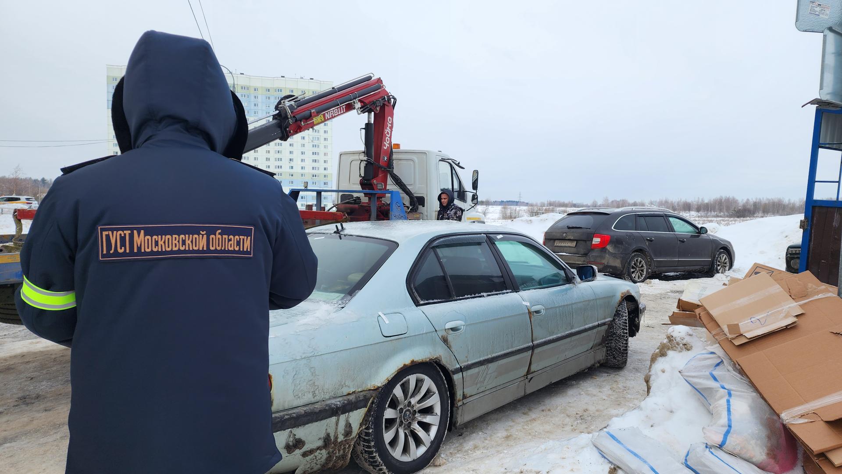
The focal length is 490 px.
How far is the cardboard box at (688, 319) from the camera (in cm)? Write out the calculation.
Endpoints: (669, 321), (703, 324)
Physical span: about 30.5 cm
Span in the image = sqrt((703 - 669)^2 + (324 - 321)^2) = 34 px
Depth = focal length * physical span / span in the image = 490 * 30.5 / 34 = 439.6 cm
